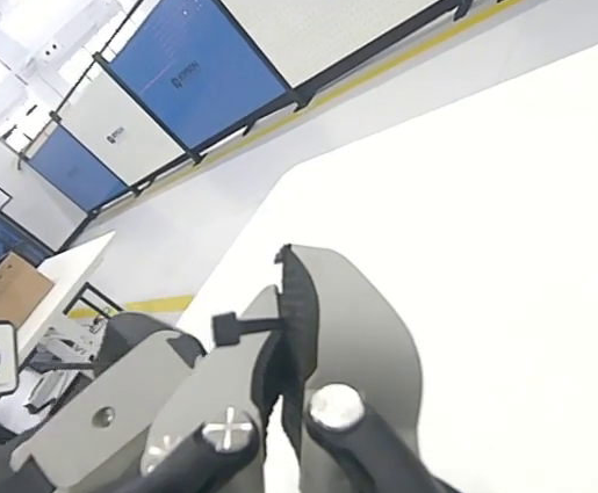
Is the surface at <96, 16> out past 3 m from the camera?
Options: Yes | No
Yes
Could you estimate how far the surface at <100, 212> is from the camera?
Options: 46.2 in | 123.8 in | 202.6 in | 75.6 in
202.6 in
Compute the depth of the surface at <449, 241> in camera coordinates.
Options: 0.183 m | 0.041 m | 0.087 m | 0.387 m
0.387 m
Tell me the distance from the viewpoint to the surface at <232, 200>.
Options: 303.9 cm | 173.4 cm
303.9 cm
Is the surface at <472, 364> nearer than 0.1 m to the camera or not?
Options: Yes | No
No
